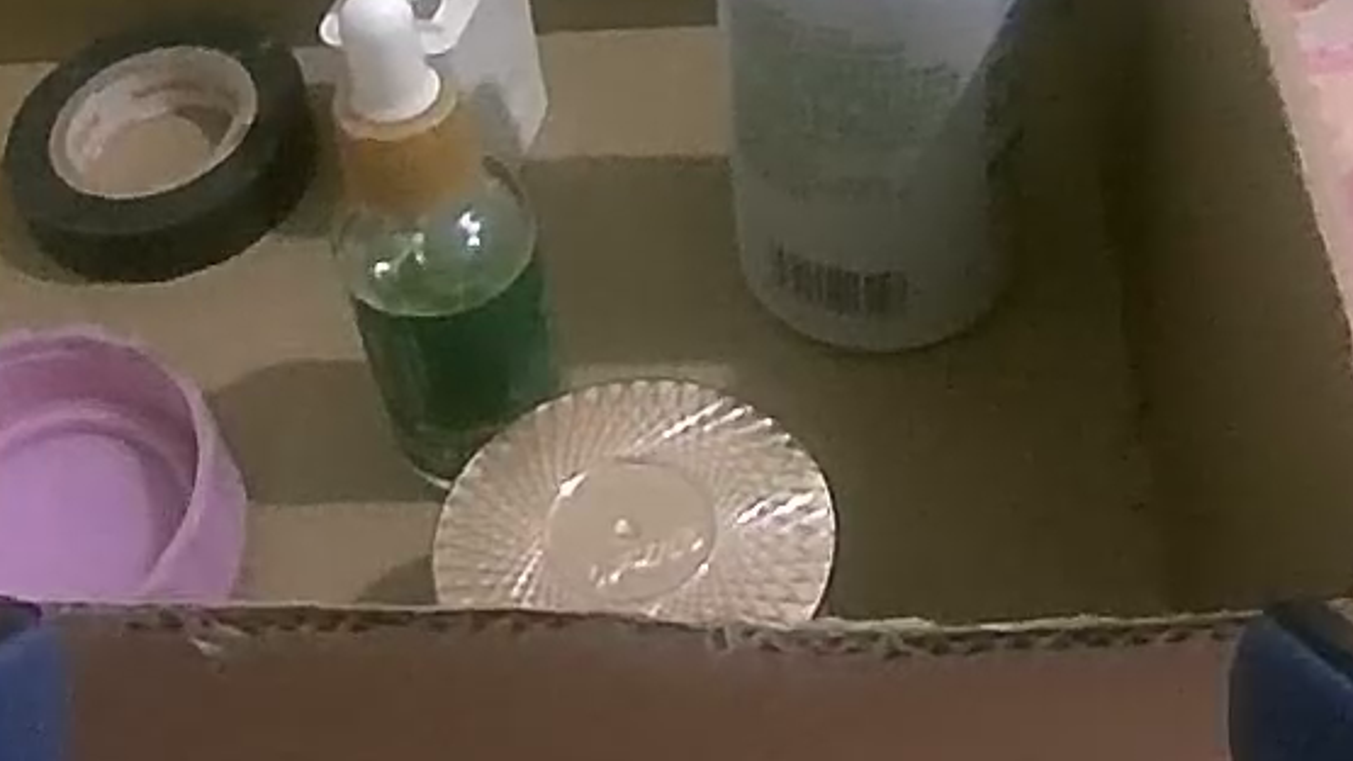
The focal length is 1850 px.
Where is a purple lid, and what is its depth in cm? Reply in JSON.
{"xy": [40, 502], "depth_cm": 32.1}
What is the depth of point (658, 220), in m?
0.36
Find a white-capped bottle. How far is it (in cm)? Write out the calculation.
Location: (879, 40)
Opposite edges: (722, 27), (1025, 12)
Apparent size = √((1025 − 722)² + (27 − 12)²) = 303 px
True size ≈ 4.9 cm
Depth = focal length × true size ÷ apparent size = 1850 × 4.9 ÷ 303 = 29.9 cm
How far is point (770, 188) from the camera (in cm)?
31.8
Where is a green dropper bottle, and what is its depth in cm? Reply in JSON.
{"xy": [441, 258], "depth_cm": 28.3}
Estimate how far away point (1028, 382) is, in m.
0.33
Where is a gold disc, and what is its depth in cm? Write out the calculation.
Location: (636, 538)
Opposite edges: (457, 486), (836, 509)
Apparent size = √((836 − 457)² + (509 − 486)²) = 380 px
True size ≈ 5.6 cm
Depth = focal length × true size ÷ apparent size = 1850 × 5.6 ÷ 380 = 27.3 cm
